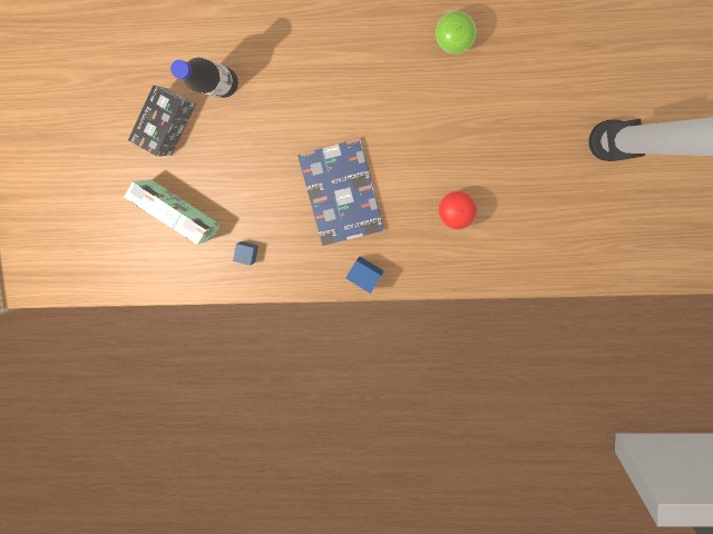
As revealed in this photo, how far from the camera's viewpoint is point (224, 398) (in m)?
2.44

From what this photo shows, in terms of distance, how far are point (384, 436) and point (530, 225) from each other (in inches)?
50.46

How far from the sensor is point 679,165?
1284 millimetres

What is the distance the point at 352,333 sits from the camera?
7.694 feet

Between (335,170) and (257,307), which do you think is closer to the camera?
(335,170)

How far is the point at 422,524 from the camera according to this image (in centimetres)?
243.7

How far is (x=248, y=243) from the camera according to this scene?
4.634ft

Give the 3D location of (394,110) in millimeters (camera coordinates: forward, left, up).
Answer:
(1332, -75, 306)

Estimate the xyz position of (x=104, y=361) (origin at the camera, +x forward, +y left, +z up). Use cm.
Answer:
(247.4, 89.7, -33.5)

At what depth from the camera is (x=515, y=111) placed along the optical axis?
51.35 inches

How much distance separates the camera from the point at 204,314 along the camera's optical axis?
2.40 metres

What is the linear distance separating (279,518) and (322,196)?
1.57m

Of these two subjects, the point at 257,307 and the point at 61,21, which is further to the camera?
the point at 257,307

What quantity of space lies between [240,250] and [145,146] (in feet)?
0.88

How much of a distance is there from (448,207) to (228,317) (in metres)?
1.29

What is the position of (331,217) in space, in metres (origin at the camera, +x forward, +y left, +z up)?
(1.369, 0.050, 0.099)

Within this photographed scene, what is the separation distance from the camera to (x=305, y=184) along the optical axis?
136.4 centimetres

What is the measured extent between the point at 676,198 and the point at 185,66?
0.94m

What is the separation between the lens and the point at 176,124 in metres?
1.34

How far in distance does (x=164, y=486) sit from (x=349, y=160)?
1.71 m
